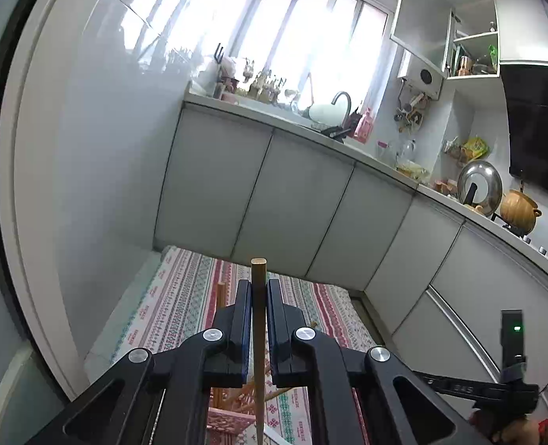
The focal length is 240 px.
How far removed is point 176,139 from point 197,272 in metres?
0.628

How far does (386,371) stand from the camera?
0.055m

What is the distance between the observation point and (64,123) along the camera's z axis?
0.259 m

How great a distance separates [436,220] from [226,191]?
0.989m

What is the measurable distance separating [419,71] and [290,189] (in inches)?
53.31

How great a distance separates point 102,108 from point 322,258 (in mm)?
1139

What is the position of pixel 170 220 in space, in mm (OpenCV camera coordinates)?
(-493, -8, 1079)

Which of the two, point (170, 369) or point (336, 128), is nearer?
point (170, 369)

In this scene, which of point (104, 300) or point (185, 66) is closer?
point (104, 300)

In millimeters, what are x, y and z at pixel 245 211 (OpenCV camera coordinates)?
(-132, -48, 1097)

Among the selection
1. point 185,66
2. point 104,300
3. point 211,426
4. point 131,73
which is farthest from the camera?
point 185,66

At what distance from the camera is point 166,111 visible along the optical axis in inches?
28.85

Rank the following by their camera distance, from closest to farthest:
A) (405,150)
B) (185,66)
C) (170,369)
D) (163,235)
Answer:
(170,369) → (185,66) → (163,235) → (405,150)

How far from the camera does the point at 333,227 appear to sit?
1.172 m

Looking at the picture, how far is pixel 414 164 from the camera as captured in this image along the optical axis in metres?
1.302

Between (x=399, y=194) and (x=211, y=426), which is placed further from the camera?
(x=399, y=194)

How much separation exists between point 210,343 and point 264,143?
0.989 meters

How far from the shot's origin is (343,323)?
24.78 inches

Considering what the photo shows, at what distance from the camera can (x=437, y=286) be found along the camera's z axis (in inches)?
33.26

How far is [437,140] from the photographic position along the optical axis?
1.337 metres

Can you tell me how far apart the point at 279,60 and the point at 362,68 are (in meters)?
0.637

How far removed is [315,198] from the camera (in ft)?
3.631

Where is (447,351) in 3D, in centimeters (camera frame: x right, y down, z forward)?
(68.5, 49.3, 66.2)
